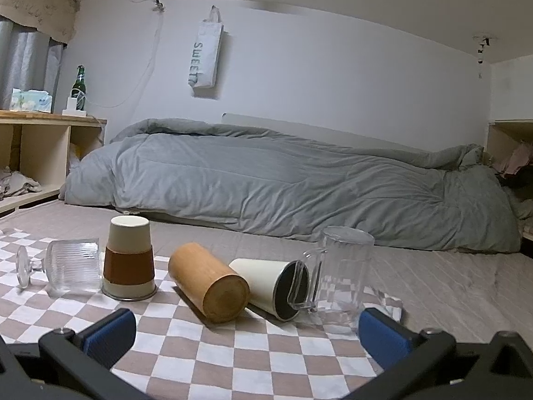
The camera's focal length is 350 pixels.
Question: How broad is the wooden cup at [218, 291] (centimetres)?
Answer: 6.5 cm

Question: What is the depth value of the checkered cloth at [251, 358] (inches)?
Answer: 14.0 in

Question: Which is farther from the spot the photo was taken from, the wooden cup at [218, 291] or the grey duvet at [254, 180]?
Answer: the grey duvet

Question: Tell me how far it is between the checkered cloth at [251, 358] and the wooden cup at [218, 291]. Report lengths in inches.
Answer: 3.7 in

